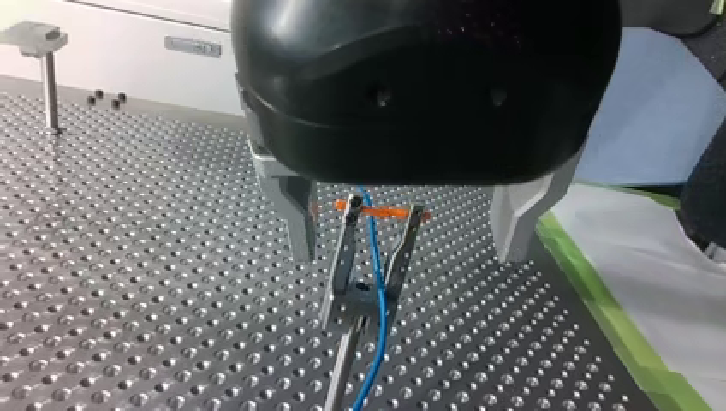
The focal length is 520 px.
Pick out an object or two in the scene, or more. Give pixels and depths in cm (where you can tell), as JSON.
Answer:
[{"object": "orange band", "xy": [387, 211]}, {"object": "clip", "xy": [348, 257], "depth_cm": 21.0}, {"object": "post", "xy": [339, 370], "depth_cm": 24.1}]

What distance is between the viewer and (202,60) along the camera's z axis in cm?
107.2

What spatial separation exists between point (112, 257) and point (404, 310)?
0.759 feet

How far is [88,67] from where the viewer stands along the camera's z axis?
3.398 ft

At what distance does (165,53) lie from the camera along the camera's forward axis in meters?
1.052

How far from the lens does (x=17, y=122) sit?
0.572 meters

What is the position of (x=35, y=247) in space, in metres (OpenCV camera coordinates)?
(-0.251, 0.019, 0.392)

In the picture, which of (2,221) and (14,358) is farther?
(2,221)

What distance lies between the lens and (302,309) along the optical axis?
0.396 m

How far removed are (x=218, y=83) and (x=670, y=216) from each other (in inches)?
34.37

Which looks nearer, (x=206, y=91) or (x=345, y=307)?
(x=345, y=307)

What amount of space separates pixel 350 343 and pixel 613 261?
1.526 feet

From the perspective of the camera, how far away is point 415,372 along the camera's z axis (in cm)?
36.2

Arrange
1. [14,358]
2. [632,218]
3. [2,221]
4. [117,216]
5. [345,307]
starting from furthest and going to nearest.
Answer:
1. [632,218]
2. [117,216]
3. [2,221]
4. [14,358]
5. [345,307]

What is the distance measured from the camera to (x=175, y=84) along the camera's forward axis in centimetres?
107.7

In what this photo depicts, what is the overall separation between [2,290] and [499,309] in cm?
37.4

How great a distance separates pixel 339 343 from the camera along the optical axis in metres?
0.373

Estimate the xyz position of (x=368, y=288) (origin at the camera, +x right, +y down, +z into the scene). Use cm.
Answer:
(0.0, 2.9, 22.2)
